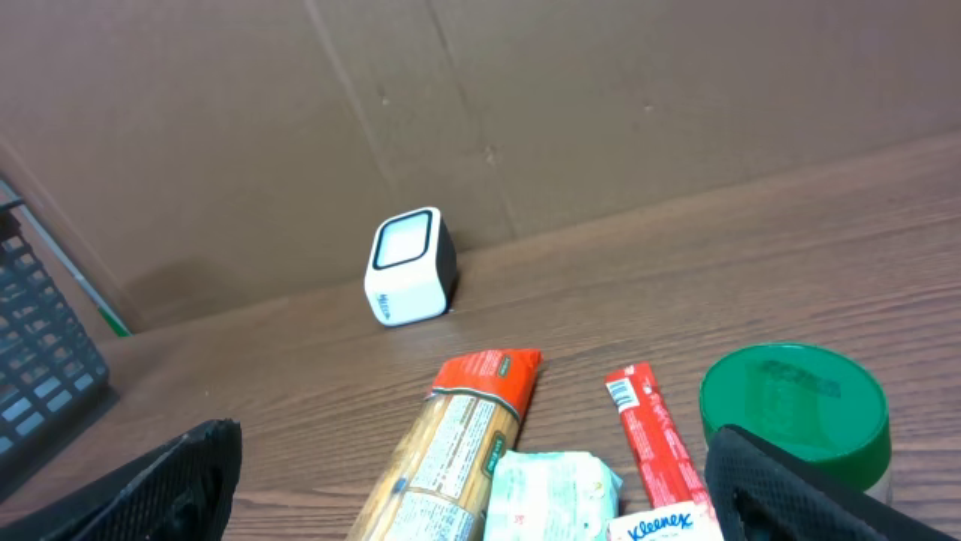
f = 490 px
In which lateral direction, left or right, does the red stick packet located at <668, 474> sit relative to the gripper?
right
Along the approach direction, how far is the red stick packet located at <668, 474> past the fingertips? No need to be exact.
around 12 cm
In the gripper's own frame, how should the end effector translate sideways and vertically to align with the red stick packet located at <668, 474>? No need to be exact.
11 cm to the right, 14 cm down
